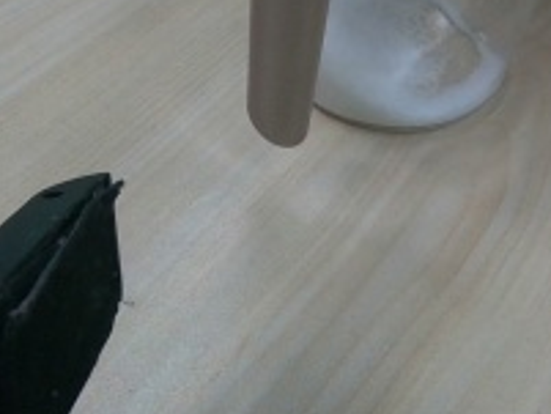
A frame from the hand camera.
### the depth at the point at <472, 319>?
About 5.9 inches from the camera.

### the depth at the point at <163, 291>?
About 5.9 inches from the camera.

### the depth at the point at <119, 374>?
About 5.5 inches from the camera.

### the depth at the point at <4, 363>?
About 2.6 inches from the camera.

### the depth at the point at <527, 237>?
About 6.4 inches from the camera.

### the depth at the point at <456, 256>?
About 6.2 inches from the camera.

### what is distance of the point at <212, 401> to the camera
The depth is 5.3 inches.

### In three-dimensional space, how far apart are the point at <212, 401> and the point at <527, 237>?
Around 3.7 inches.

